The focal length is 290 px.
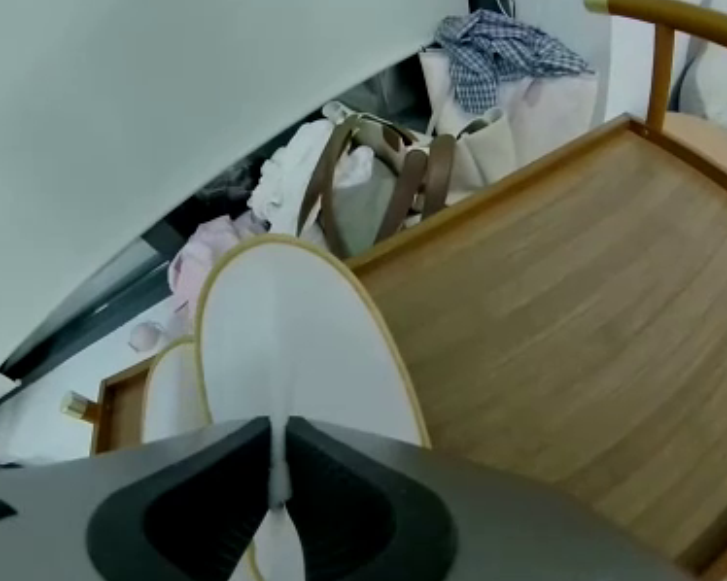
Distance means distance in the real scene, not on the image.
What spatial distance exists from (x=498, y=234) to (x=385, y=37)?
1.713 ft

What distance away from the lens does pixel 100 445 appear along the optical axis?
0.609 feet

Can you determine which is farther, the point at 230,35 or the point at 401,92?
the point at 401,92

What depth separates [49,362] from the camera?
26.82 inches

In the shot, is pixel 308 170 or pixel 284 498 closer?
pixel 284 498

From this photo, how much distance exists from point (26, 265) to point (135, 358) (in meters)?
0.395

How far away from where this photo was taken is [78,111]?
0.282 meters

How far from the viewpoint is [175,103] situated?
0.376 m

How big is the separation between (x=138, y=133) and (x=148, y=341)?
1.368 ft

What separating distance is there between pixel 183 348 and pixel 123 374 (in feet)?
0.332

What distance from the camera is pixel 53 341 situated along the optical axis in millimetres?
708

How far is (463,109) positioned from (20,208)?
90.6cm

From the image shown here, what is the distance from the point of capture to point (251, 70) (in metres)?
0.410

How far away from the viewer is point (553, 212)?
0.753ft

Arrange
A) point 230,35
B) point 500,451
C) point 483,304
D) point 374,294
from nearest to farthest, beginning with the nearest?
point 500,451 → point 483,304 → point 374,294 → point 230,35

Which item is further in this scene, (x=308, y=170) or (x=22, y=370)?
(x=22, y=370)

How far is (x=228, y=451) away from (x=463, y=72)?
662 millimetres

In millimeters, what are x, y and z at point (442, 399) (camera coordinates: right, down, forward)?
(49, 65, 176)

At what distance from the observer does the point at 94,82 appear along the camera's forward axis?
0.890ft

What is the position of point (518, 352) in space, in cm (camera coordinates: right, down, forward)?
(9.6, 3.8, 18.0)

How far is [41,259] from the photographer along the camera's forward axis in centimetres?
38.1

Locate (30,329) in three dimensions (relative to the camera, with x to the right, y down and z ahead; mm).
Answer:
(-846, 113, 449)

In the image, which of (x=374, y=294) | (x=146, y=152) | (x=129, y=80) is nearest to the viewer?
(x=374, y=294)
